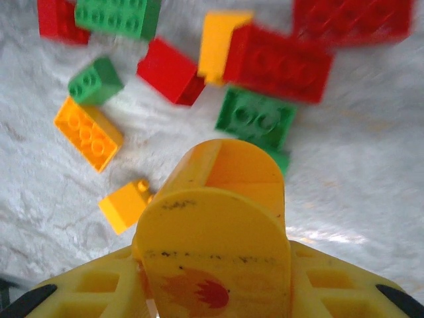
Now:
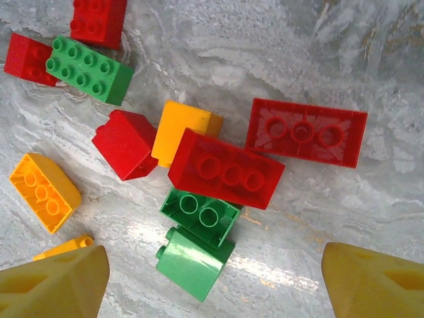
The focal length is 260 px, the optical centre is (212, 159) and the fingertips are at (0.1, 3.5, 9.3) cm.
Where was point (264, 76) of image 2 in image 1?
out of view
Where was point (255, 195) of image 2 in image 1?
[308, 89]
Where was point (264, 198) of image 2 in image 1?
[318, 89]
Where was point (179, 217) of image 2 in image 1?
[235, 131]
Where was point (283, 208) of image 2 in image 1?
[335, 105]
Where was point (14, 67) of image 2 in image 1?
[49, 27]
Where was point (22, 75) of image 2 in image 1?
[58, 33]
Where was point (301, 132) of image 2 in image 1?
[346, 15]
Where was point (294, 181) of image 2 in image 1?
[342, 75]
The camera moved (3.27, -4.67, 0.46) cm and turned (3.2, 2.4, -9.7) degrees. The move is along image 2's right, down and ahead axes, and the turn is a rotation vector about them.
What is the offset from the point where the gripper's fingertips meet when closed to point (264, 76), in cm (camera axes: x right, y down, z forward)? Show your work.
In image 1: out of view, so can't triangulate
Depth ≈ 17.7 cm
Right of the camera = (x − centre x) × depth ÷ focal length = (264 − 212) × 17.7 ÷ 260 = 3.5 cm
Down from the camera = (y − centre y) × depth ÷ focal length = (76 − 159) × 17.7 ÷ 260 = -5.7 cm
Offset = (right, down, depth) − fingertips = (3.5, -5.7, 17.7) − (0.1, 3.5, 9.3) = (3.4, -9.2, 8.4) cm
If I closed now, would that point be between the fingertips? no
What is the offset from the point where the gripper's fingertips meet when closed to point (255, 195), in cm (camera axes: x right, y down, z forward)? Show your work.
In image 1: (308, 89)
Lens distortion: small
Without the rotation = (308, 89) rotated by (-3.2, -2.4, 9.7) degrees = (304, 121)
Shift in y = 121 − 195 = -74 px
Pixels from centre = 121 − 159 = -38 px
Depth = (focal length × move down − pixels from centre × move ahead) ÷ shift = (260 × (-4.67) − (-38) × 0.46) ÷ (-74) = (-1214.2 − (-17.48)) ÷ (-74) = -1196.72 ÷ (-74) = 16.2 cm
Right of the camera = (x − centre x) × depth ÷ focal length = (255 − 212) × 16.2 ÷ 260 = 2.7 cm
Down from the camera = (y − centre y) × depth ÷ focal length = (195 − 159) × 16.2 ÷ 260 = 2.2 cm
Offset = (right, down, depth) − fingertips = (2.7, 2.2, 16.2) − (0.1, 3.5, 9.3) = (2.6, -1.3, 6.9) cm
If I closed now, would that point be between the fingertips? no
